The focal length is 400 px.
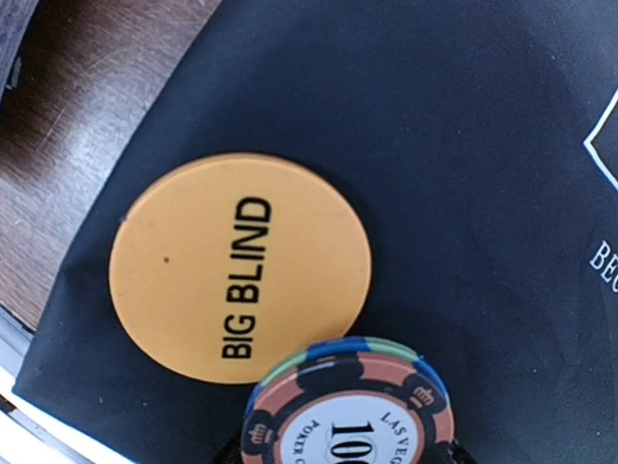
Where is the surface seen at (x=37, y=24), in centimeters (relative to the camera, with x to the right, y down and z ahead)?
(-6.3, -4.8, 7.0)

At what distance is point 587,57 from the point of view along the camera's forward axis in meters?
0.070

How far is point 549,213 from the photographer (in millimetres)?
78

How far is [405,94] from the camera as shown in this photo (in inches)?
2.75

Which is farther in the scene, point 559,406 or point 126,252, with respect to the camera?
point 559,406

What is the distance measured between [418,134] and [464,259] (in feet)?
0.090

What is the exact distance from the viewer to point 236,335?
73 mm

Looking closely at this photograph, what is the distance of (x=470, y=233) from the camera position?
0.255 ft

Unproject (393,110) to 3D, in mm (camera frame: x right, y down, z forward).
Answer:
(15, -22, 70)

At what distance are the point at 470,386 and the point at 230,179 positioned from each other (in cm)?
7.2

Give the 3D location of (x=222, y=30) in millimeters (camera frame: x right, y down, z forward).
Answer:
(-16, -35, 64)

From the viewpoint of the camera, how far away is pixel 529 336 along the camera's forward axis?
85mm

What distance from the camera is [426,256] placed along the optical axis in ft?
0.256

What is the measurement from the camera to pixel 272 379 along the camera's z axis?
0.067m

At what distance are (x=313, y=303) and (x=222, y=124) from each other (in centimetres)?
3.6

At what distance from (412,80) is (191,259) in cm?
5.1

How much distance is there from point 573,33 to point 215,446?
0.126 meters

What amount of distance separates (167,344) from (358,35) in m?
0.067

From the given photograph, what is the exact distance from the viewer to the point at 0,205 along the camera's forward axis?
0.079 meters

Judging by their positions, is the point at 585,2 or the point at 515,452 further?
the point at 515,452

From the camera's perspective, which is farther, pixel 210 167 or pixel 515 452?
pixel 515 452
